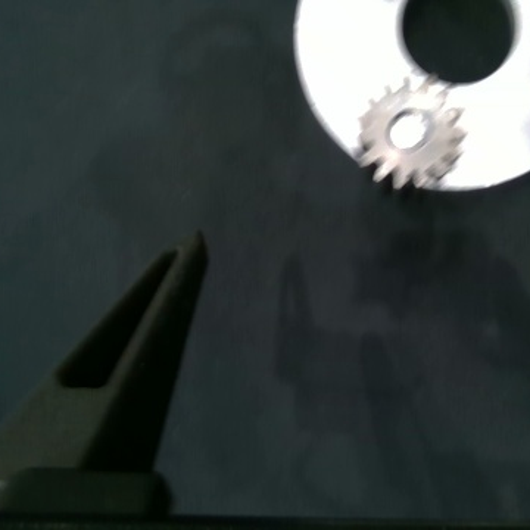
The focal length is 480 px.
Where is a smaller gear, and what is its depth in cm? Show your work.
Pixel: (411, 133)
Endpoints: (407, 78), (414, 184)
Size in pixels = √((414 - 407)² + (184 - 78)²) = 106 px
Physical size ≈ 4.1 cm
Distance from the camera = focal length × physical size / size in pixels = 480 × 4.1 / 106 = 18.6 cm
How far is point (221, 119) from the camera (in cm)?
22.6
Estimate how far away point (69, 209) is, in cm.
23.5
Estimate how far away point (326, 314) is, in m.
0.23
